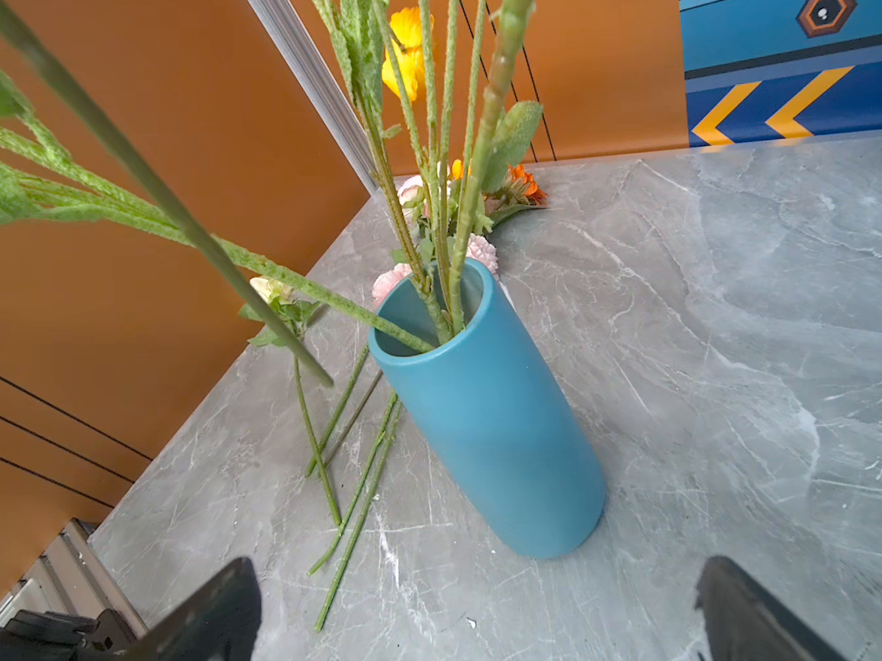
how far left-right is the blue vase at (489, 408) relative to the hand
Around 0.7 cm right.
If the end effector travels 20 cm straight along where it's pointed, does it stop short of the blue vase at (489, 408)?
Nope.
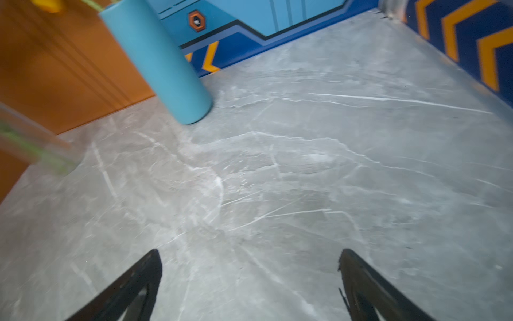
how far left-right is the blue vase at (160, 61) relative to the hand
Around 15.1 cm left.
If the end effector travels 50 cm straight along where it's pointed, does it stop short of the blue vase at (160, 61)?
Nope.
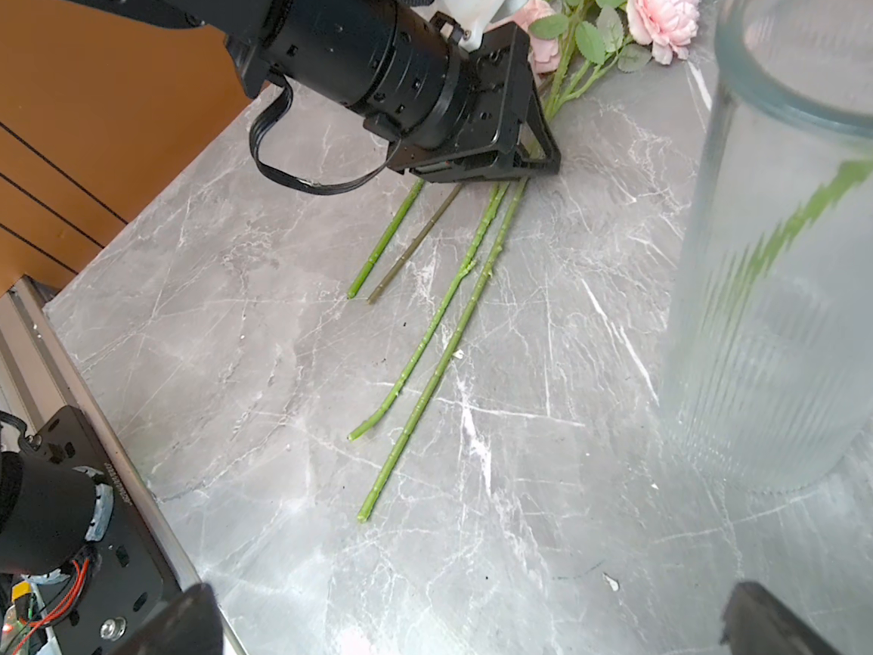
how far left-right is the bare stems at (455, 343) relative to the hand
Around 0.8 cm left.
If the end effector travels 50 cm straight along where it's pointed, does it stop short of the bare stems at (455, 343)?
Nope.
